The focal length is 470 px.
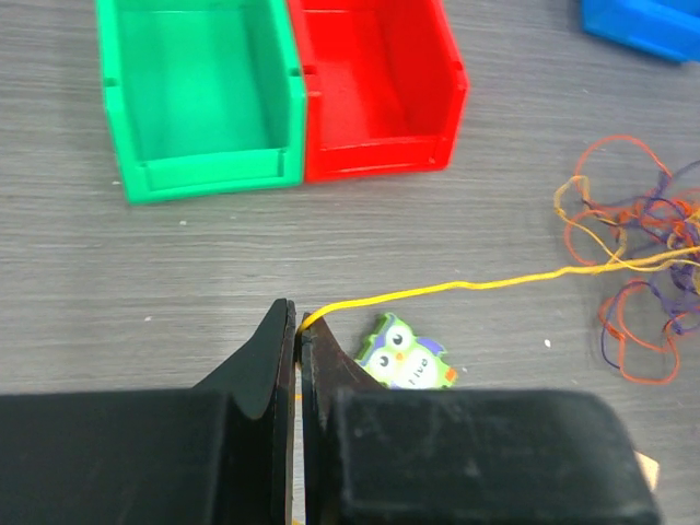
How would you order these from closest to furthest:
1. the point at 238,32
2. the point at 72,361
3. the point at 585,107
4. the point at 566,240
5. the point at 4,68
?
the point at 72,361 < the point at 4,68 < the point at 238,32 < the point at 566,240 < the point at 585,107

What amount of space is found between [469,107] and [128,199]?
12.10 inches

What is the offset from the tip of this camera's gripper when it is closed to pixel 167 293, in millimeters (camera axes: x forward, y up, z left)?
(172, -3, 111)

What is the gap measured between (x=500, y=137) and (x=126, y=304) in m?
0.348

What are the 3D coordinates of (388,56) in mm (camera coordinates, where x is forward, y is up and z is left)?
(421, 182, -33)

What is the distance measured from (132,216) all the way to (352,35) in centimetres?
24.8

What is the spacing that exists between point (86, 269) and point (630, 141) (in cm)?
50.7

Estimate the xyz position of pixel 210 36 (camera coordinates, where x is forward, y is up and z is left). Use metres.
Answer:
(0.377, 0.185, 0.114)

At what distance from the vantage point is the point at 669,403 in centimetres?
42.5

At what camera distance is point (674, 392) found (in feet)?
1.411

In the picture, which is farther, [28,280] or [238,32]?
[238,32]

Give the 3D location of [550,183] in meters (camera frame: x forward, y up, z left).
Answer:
(0.447, 0.072, -0.182)

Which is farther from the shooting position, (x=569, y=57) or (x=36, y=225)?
(x=569, y=57)

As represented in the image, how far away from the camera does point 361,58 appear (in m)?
0.416

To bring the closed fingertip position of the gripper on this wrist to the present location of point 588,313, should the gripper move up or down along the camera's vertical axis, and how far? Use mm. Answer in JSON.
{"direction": "down", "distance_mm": 25}

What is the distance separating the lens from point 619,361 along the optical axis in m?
0.420

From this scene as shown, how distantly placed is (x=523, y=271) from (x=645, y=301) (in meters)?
0.125

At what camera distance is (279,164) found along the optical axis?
0.326 metres

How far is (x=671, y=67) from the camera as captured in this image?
536mm

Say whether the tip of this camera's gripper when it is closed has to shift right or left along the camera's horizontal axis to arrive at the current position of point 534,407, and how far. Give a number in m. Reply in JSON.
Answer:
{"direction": "right", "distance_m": 0.030}

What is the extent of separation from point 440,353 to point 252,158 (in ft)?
0.635

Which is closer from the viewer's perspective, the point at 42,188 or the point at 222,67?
the point at 42,188

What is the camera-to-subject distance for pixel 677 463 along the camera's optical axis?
1.354ft

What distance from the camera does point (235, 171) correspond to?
12.43 inches

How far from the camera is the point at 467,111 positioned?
439 mm

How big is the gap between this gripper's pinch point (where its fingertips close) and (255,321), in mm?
195

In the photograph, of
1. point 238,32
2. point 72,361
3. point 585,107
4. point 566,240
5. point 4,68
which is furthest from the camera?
point 585,107
